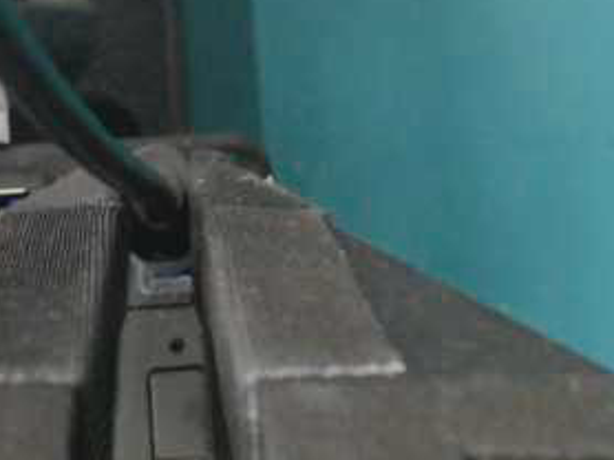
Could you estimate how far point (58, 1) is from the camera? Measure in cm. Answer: 22.9
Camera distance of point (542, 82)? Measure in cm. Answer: 26.2
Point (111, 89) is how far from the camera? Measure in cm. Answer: 23.4
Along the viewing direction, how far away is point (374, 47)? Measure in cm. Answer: 25.6
